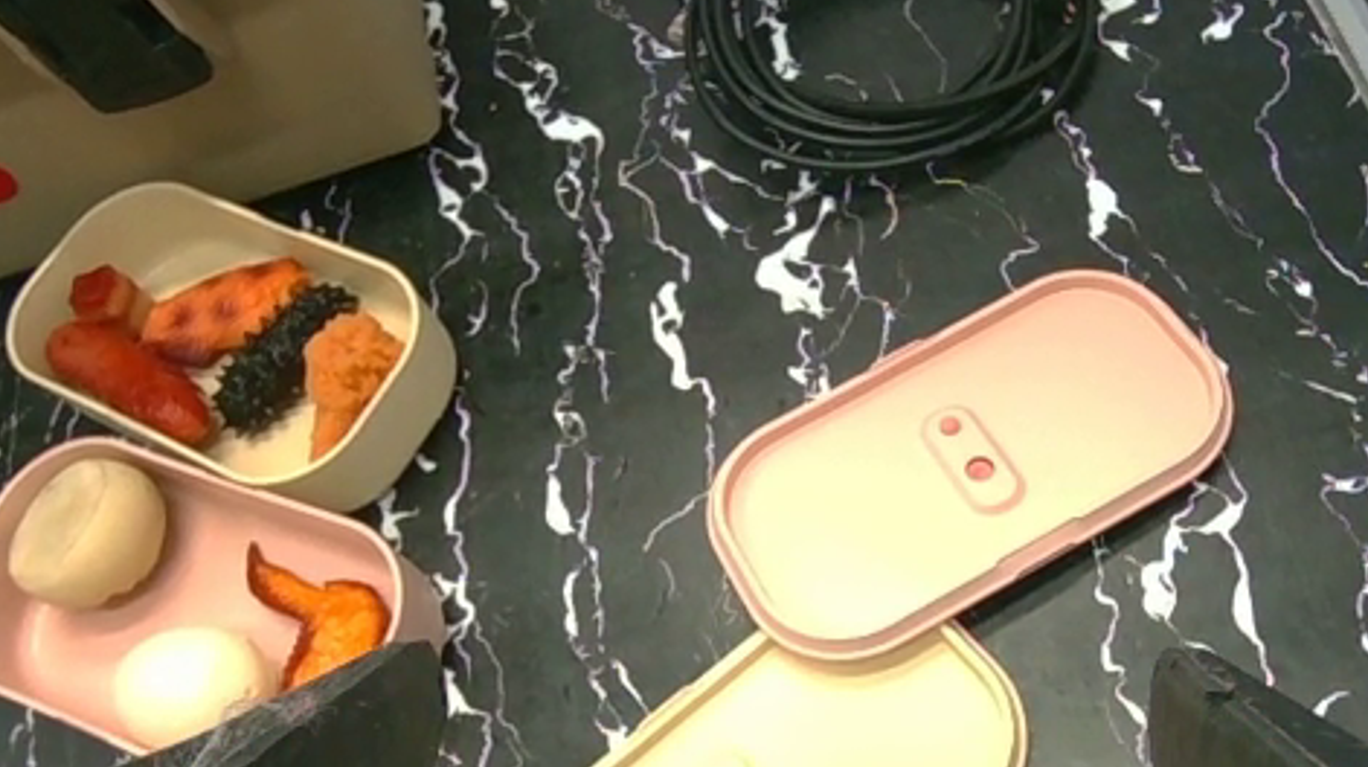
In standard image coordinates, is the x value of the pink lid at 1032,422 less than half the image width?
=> no
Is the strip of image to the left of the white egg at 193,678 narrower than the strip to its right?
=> yes
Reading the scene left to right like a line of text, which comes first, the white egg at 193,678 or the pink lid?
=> the white egg
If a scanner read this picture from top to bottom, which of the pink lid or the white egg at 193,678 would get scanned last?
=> the white egg
